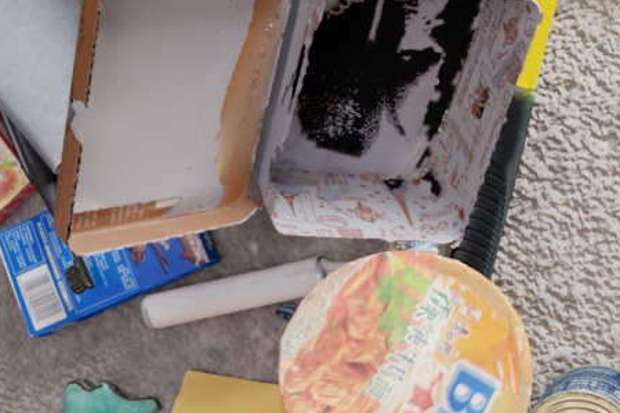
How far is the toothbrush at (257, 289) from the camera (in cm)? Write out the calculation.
Edges: (140, 310), (349, 263)
Actual span parallel to the image plane ≈ 15.0 cm
Apparent span = √((349 - 140)² + (310 - 263)²) = 214 px
Focal length ≈ 1270 px
Distance from the camera = focal length · actual span / apparent span = 1270 · 15.0 / 214 = 89.0 cm
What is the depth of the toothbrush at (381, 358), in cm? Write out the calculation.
Edges: (279, 363), (526, 337)
Actual span parallel to the image plane ≈ 17.1 cm
Apparent span = √((526 - 279)² + (363 - 337)²) = 248 px
Distance from the camera = focal length · actual span / apparent span = 1270 · 17.1 / 248 = 87.6 cm
